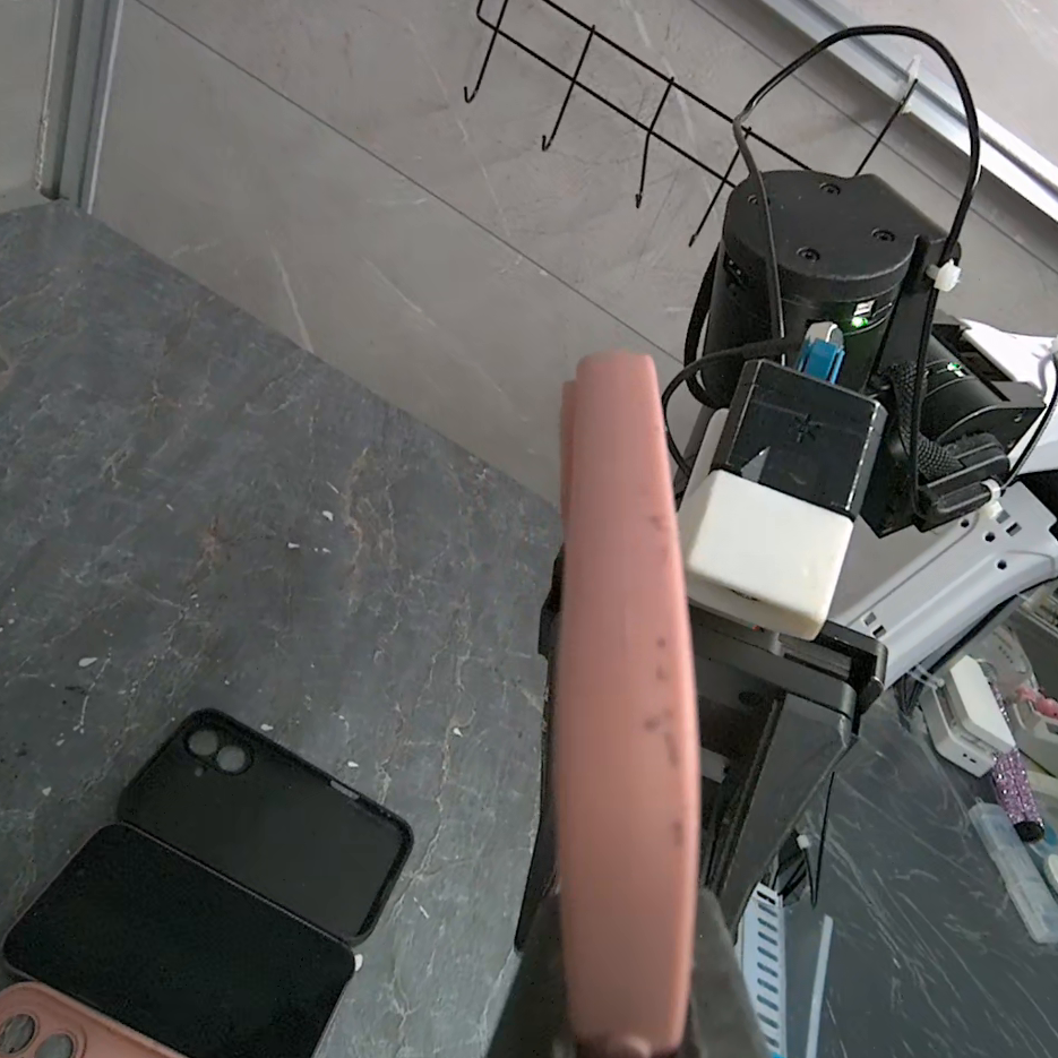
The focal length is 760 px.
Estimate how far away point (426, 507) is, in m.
0.687
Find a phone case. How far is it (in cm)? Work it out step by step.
Location: (226, 797)
Edges: (153, 756), (393, 886)
Size in pixels = √((393 − 153)² + (886 − 756)²) = 273 px
True size ≈ 14.9 cm
Distance = focal length × true size ÷ size in pixels = 760 × 14.9 ÷ 273 = 41.5 cm
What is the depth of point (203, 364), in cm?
66.3
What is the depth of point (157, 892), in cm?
37.6
